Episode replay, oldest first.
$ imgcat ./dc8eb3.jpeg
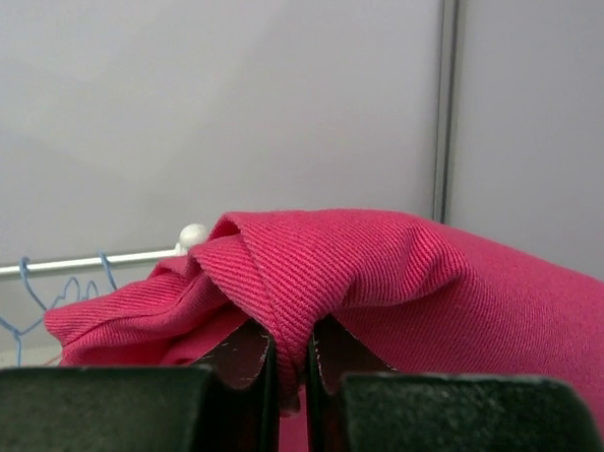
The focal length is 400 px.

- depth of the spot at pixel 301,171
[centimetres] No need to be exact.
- Maybe 78 centimetres.
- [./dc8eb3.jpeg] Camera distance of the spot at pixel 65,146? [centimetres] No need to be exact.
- Close to 73 centimetres.
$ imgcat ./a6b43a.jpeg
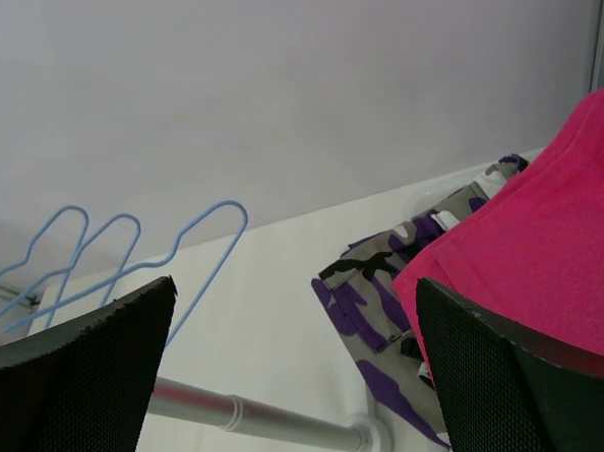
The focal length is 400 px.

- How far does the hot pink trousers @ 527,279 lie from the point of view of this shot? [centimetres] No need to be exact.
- Around 29 centimetres.
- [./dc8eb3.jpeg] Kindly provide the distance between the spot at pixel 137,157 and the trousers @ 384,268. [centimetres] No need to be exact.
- Approximately 73 centimetres.
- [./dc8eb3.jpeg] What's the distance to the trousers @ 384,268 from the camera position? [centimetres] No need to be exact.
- 11 centimetres.
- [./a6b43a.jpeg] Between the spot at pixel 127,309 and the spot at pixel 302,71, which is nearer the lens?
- The spot at pixel 127,309, I think.
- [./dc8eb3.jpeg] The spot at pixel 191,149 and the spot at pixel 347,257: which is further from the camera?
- The spot at pixel 191,149 is the farther one.
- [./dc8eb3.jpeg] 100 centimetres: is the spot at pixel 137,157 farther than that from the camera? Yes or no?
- no
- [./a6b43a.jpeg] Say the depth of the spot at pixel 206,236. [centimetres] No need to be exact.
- Maybe 76 centimetres.
